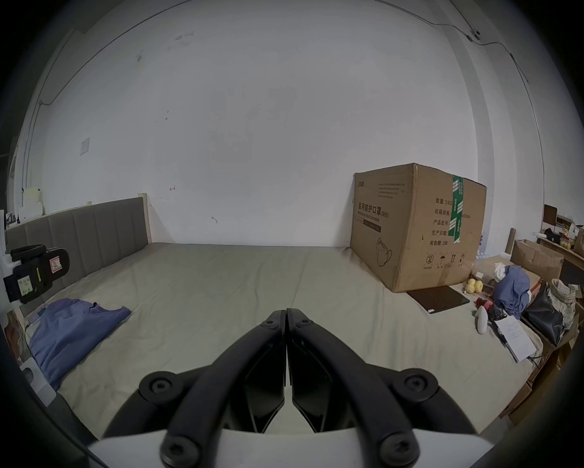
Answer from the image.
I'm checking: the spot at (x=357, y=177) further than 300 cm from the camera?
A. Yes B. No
B.
